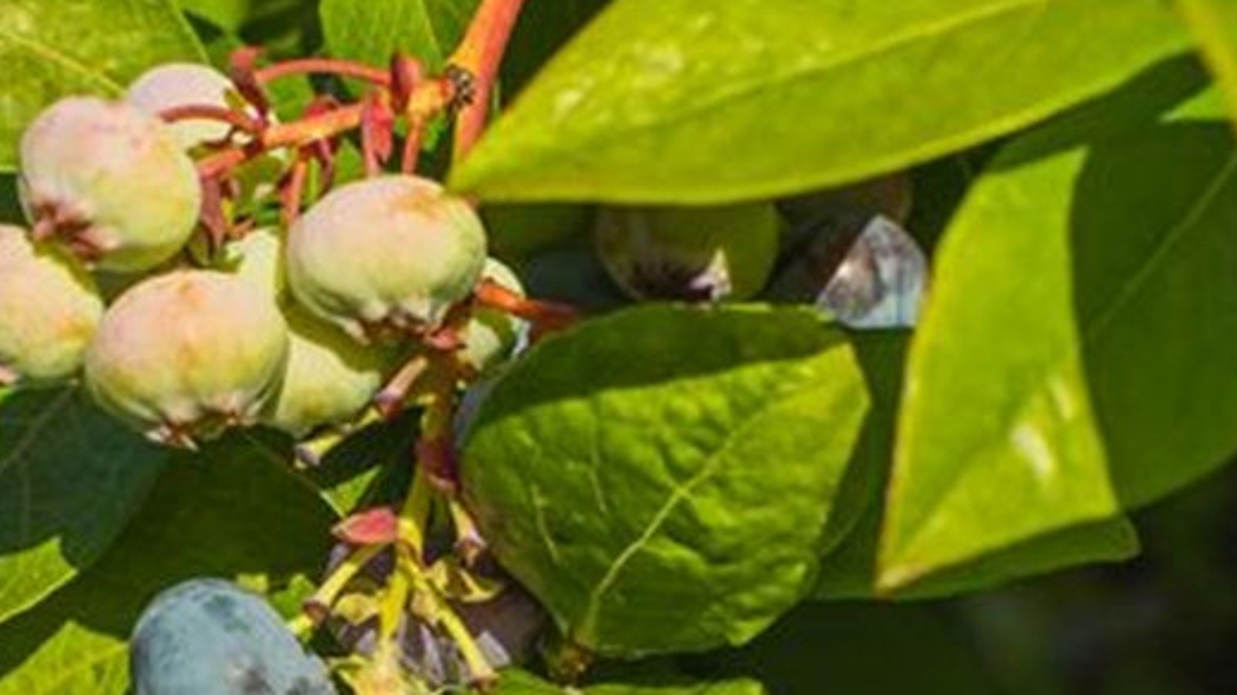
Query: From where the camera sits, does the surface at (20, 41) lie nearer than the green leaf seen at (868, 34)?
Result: No
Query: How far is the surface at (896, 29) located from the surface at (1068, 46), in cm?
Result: About 1.0 cm
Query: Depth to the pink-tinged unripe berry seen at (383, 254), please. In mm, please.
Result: About 341 mm
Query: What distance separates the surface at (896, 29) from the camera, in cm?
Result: About 31.6 cm
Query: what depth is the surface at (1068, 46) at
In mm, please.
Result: About 315 mm
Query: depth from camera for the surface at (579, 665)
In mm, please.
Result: About 371 mm
